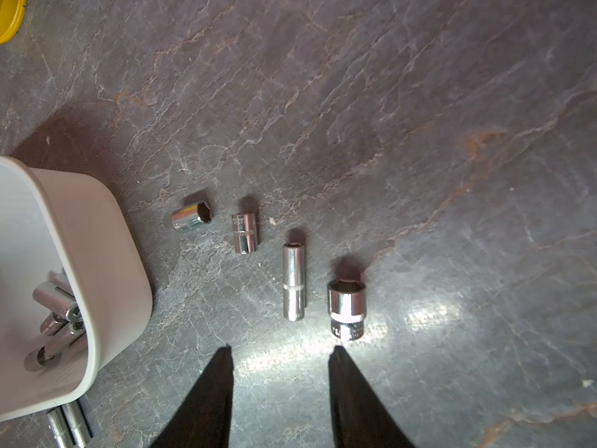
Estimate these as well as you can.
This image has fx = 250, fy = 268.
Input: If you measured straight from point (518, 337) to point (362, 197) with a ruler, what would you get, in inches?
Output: 4.5in.
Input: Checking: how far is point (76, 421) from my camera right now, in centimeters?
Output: 24.5cm.
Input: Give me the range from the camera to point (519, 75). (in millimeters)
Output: 141mm.
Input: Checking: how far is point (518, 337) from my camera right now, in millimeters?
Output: 157mm.
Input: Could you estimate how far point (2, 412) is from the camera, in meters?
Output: 0.177m.
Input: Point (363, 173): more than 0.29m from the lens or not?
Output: No.
